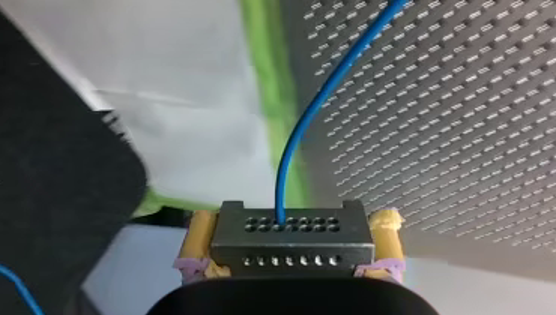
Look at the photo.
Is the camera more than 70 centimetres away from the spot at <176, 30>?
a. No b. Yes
a
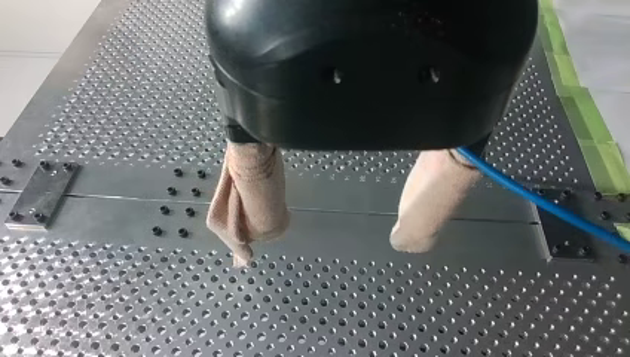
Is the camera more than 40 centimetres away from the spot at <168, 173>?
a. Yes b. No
a
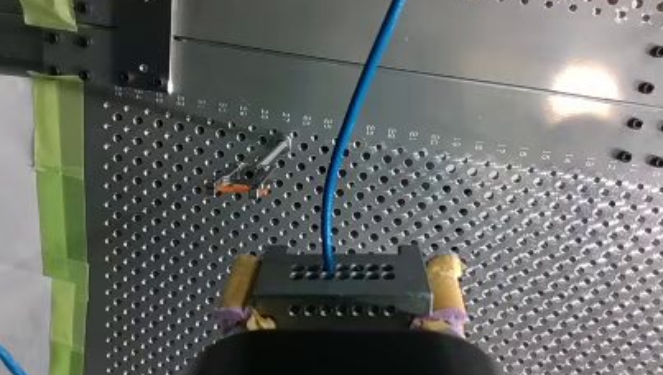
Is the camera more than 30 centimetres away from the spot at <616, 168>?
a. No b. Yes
b
